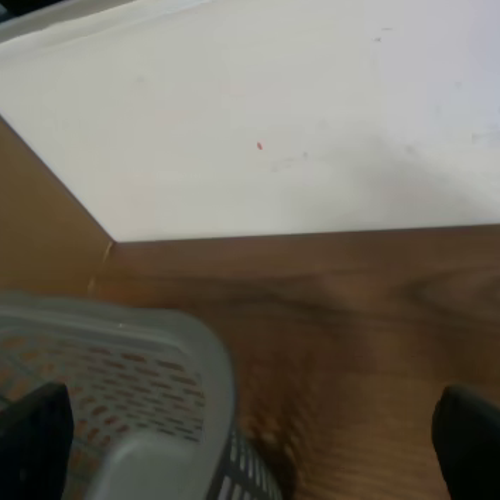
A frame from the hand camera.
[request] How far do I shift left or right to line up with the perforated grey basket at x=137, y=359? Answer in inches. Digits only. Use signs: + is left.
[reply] 3.3
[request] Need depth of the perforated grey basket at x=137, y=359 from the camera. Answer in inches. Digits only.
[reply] 13.8
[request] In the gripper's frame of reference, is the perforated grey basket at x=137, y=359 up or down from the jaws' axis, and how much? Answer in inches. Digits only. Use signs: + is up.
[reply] -6.3
